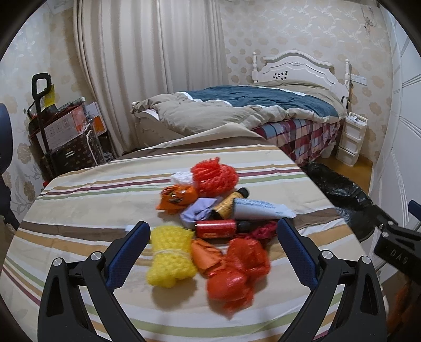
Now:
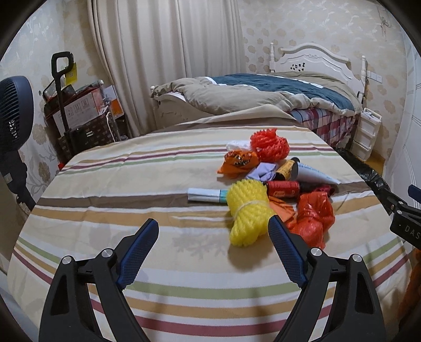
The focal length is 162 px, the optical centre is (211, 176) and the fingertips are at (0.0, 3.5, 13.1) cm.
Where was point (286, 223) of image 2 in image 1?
[208, 270]
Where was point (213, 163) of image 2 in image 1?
[158, 197]
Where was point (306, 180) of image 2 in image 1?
[247, 217]
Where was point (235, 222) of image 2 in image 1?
[151, 268]
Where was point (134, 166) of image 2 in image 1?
[94, 197]
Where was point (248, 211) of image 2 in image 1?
[158, 260]
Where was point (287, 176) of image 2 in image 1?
[225, 213]
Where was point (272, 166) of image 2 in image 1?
[212, 202]
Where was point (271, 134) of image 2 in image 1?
[213, 165]
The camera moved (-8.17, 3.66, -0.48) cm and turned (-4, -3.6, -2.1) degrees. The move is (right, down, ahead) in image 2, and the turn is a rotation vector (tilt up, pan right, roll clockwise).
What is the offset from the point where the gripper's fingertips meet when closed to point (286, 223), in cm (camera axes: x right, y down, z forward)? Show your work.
Match in image 1: (208, 270)
Lens distortion: too large to triangulate
Depth ≈ 16.9 cm
Right of the camera ≈ 8.7 cm
Down from the camera ≈ 5.4 cm
From the fingertips = (right, down, depth) - fingertips = (8.7, 5.4, 16.9) - (0.0, 3.5, 13.1) = (8.7, 1.9, 3.8) cm
Is that point where the fingertips would close? no
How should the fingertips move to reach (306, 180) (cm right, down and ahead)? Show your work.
Match in image 1: (247, 217)
Lens distortion: too large to triangulate
Depth ≈ 20.8 cm
Right of the camera ≈ 14.0 cm
Down from the camera ≈ 0.5 cm
From the fingertips = (right, down, depth) - fingertips = (14.0, 0.5, 20.8) - (0.0, 3.5, 13.1) = (14.0, -3.0, 7.7) cm
Is that point where the fingertips would close? no
